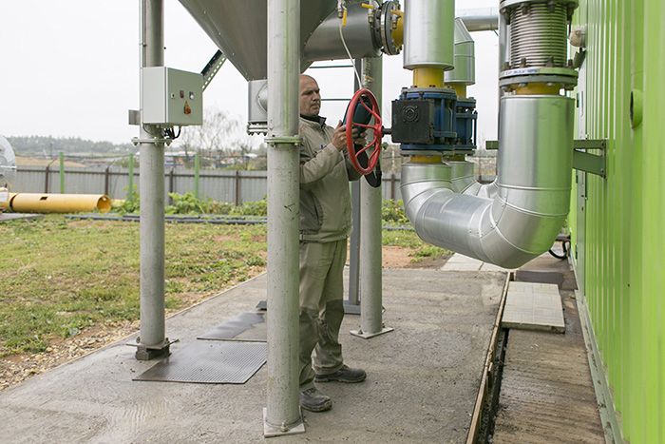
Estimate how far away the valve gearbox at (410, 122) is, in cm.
333.4
